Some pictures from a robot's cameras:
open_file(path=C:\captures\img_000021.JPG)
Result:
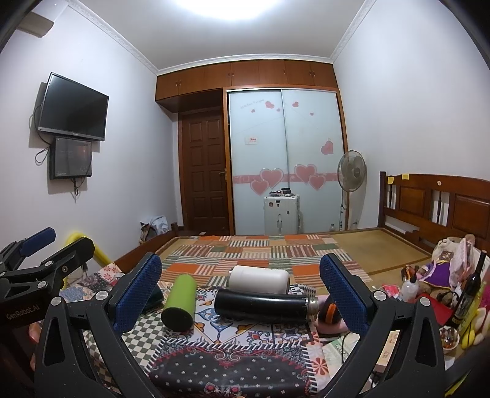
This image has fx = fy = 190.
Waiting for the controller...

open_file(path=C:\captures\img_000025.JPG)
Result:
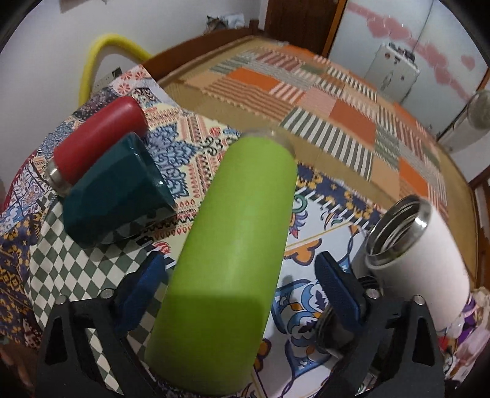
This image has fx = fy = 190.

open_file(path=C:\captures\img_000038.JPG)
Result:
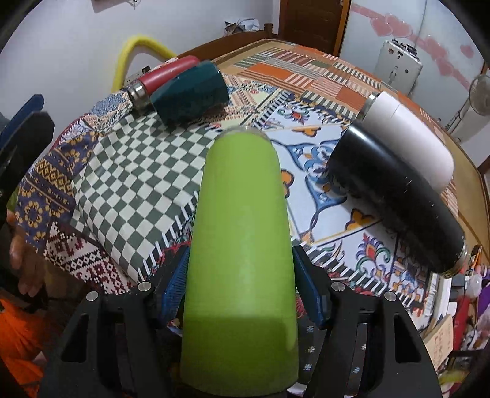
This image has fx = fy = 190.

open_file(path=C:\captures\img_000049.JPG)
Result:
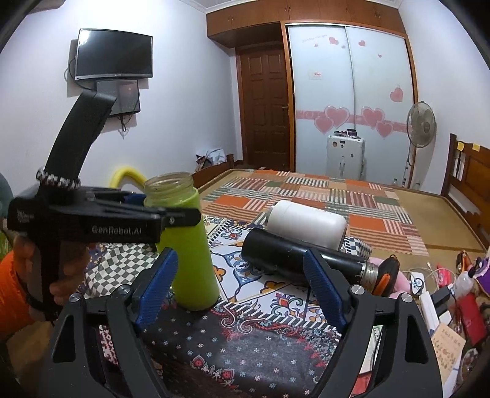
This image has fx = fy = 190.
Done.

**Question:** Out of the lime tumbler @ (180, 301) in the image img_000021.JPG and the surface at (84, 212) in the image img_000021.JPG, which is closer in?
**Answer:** The lime tumbler @ (180, 301) in the image img_000021.JPG

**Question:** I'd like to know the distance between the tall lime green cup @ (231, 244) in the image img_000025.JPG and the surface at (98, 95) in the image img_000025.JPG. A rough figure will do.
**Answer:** Roughly 0.58 m

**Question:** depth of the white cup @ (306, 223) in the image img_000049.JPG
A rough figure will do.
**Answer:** Roughly 0.29 m

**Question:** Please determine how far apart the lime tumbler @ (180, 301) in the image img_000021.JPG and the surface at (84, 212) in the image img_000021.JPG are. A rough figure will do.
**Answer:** Roughly 1.38 m

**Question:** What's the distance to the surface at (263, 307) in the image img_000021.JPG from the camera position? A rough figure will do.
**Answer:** Roughly 0.32 m

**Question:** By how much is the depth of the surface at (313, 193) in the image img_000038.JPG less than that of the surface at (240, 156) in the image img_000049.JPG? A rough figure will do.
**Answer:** 2.93 m

